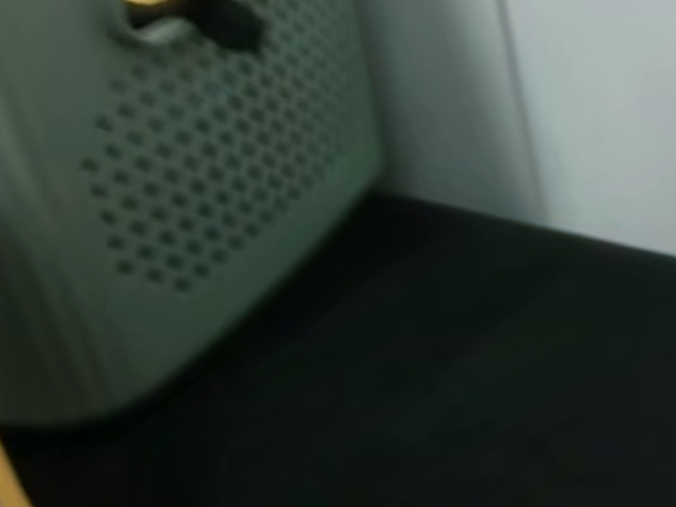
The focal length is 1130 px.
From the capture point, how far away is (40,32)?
39.6 centimetres

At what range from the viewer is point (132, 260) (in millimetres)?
454

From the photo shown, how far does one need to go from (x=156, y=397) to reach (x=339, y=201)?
14.9 cm

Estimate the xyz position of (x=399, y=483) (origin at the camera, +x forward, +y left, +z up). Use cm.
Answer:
(41.0, -2.2, -8.2)

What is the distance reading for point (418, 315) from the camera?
50.6cm

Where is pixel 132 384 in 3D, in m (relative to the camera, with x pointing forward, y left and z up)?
(0.470, 0.084, -0.053)

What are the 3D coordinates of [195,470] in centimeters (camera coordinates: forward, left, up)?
(44.3, 5.5, -8.3)

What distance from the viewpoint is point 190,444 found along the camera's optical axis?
1.505 feet

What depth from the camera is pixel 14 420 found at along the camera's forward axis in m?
0.46

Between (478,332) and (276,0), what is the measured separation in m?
0.17

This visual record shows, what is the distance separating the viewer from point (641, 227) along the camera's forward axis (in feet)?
1.74

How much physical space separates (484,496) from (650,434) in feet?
0.21

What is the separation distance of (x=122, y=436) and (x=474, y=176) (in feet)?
0.75

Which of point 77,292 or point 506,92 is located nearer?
point 77,292

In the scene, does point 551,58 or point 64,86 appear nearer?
point 64,86

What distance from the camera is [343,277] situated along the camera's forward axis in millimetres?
547

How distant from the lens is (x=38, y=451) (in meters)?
0.48

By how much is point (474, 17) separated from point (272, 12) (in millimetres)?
99

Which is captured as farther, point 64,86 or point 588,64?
point 588,64

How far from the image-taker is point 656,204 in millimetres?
517

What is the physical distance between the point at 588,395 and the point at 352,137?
0.682 ft
